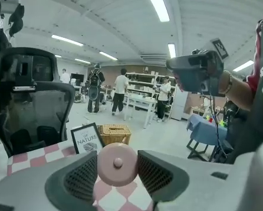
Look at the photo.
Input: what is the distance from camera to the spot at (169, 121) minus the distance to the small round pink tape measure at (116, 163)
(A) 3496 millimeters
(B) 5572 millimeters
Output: A
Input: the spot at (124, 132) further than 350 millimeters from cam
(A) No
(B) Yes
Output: B
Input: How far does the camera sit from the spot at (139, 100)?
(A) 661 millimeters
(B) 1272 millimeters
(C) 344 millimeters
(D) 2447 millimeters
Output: D
